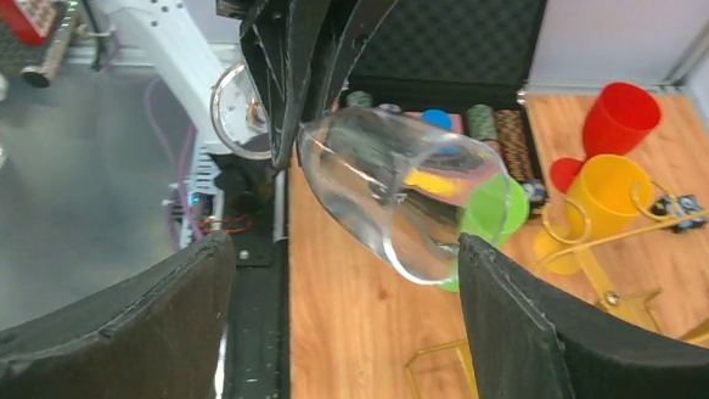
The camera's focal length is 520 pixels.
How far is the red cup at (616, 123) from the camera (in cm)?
63.5
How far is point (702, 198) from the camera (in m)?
0.80
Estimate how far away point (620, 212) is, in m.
0.62
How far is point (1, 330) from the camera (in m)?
0.59
